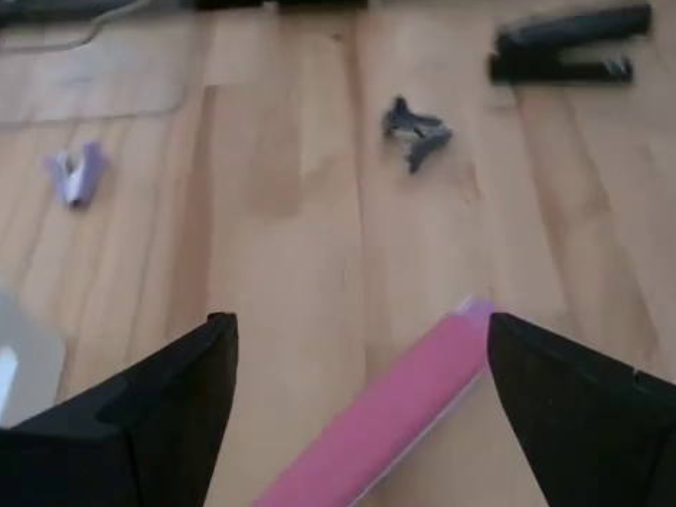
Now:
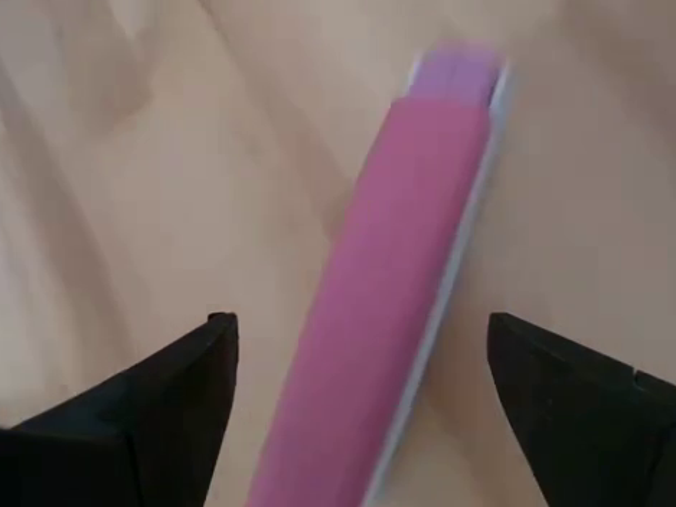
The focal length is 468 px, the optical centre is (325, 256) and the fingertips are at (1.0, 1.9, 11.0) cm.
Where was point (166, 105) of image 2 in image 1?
[301, 226]
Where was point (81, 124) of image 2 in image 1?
[242, 202]
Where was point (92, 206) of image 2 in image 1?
[220, 256]
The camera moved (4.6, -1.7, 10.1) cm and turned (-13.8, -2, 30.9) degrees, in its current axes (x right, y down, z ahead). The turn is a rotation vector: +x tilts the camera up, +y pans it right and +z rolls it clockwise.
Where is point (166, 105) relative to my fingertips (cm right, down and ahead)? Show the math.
Same point in image 1: (301, 226)
Lens distortion: small
With the camera's turn undone = (301, 226) rotated by (13.8, 2, -30.9) degrees = (273, 128)
Shift in x = 273 - 166 = 107 px
Pixels from centre = 273 - 325 = -52 px
Depth = (focal length * move right - pixels from centre * move ahead) / shift = (468 * 4.6 - (-52) * 10.1) / 107 = (2152.8 - (-525.2)) / 107 = 2678 / 107 = 25.0 cm
Right of the camera = (x - centre x) * depth / focal length = (166 - 325) * 25.0 / 468 = -8.5 cm
Down from the camera = (y - centre y) * depth / focal length = (105 - 256) * 25.0 / 468 = -8.1 cm
Offset = (right, down, depth) - fingertips = (-8.5, -8.1, 25.0) - (1.0, 1.9, 11.0) = (-9.5, -10.0, 14.0) cm
If I closed now, would that point be between the fingertips? no
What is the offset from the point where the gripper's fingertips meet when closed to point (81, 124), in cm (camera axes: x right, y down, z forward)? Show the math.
Same point in image 1: (242, 202)
Lens distortion: small
With the camera's turn undone = (242, 202) rotated by (13.8, 2, -30.9) degrees = (208, 138)
Shift in x = 208 - 81 = 127 px
Pixels from centre = 208 - 325 = -117 px
Depth = (focal length * move right - pixels from centre * move ahead) / shift = (468 * 4.6 - (-117) * 10.1) / 127 = (2152.8 - (-1181.7)) / 127 = 3334.5 / 127 = 26.3 cm
Right of the camera ~ -13.9 cm
Down from the camera ~ -7.5 cm
Offset = (right, down, depth) - fingertips = (-13.9, -7.5, 26.3) - (1.0, 1.9, 11.0) = (-14.9, -9.4, 15.3) cm
If I closed now, would that point be between the fingertips? no
